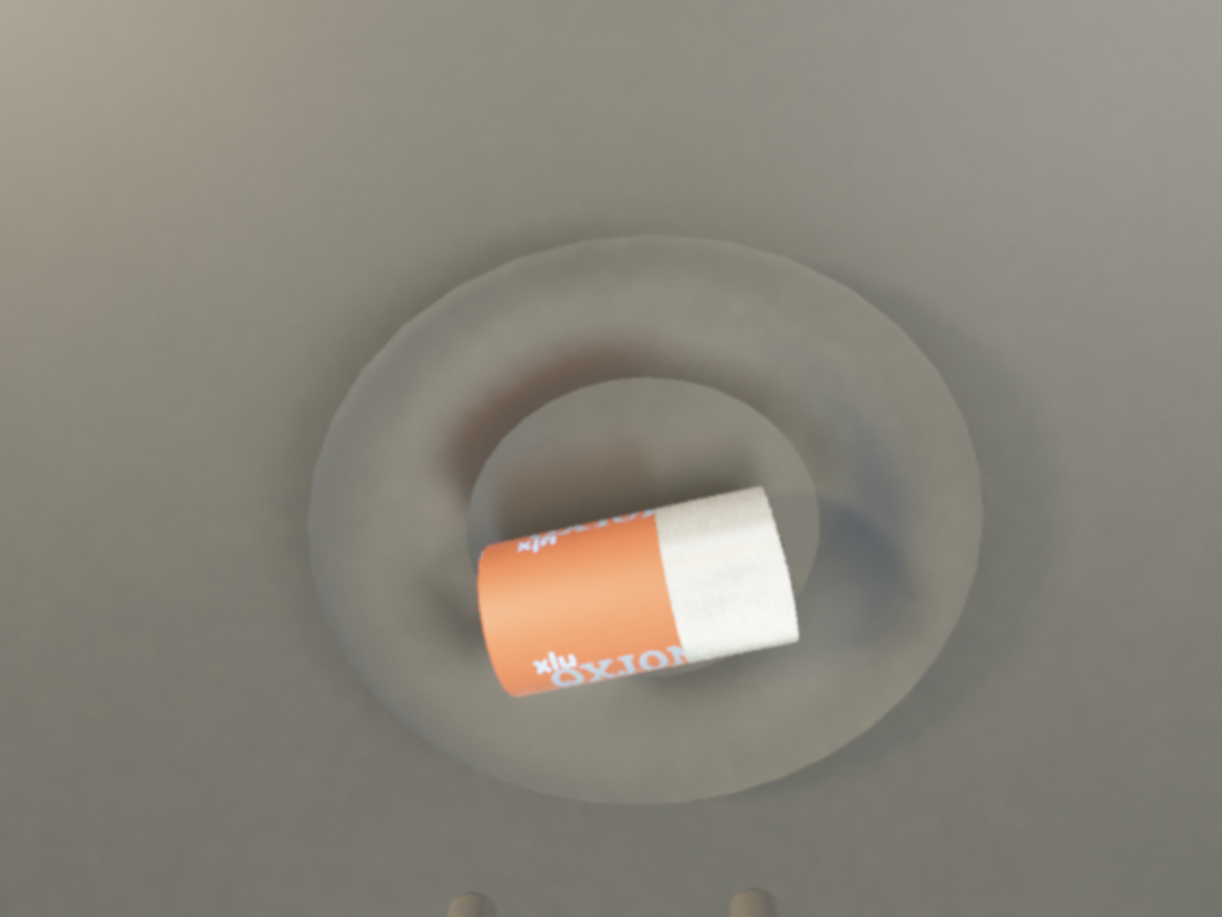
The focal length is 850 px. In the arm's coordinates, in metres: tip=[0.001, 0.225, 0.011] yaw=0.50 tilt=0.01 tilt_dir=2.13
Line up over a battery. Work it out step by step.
Battery: pixel (636, 593)
Going straight down, the gripper lands at: (610, 659)
Error right in the image: about 0.005 m
Error up in the image: about 0.014 m
Image right, in the arm's axes = (cos(yaw), sin(yaw)) = (cos(0.50), sin(0.50)) = (0.878, 0.479)
Image up, in the arm's axes = (-sin(yaw), cos(yaw)) = (-0.479, 0.878)
Move = error right * image right + error up * image up = 0.005 * (0.878, 0.479) + 0.014 * (-0.479, 0.878) = (-0.002, 0.015) m
Target = tip + move = (0.001, 0.225) + (-0.002, 0.015) = (-0.001, 0.240) m
Distance to move = sqrt((-0.002)^2 + 0.015^2) = 0.015 m
Already lined up (within 0.02 m)? 0.015 < 0.02, so yes
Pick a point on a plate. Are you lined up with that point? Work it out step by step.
Plate: pixel (627, 428)
Going straight down, the gripper lands at: (610, 659)
Error right in the image: about 0.004 m
Error up in the image: about 0.035 m
Image right, in the arm's axes = (cos(yaw), sin(yaw)) = (cos(0.50), sin(0.50)) = (0.878, 0.479)
Image up, in the arm's axes = (-sin(yaw), cos(yaw)) = (-0.479, 0.878)
Move = error right * image right + error up * image up = 0.004 * (0.878, 0.479) + 0.035 * (-0.479, 0.878) = (-0.013, 0.033) m
Target = tip + move = (0.001, 0.225) + (-0.013, 0.033) = (-0.012, 0.258) m
Distance to move = sqrt((-0.013)^2 + 0.033^2) = 0.035 m
Lined up (within 0.02 m)? 0.035 >= 0.02, so no
